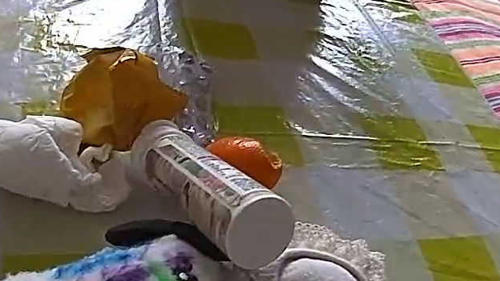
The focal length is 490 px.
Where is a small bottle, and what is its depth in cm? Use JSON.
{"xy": [230, 206], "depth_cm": 17.2}
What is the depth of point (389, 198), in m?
0.290
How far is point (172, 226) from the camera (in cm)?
19.6
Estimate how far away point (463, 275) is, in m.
0.262
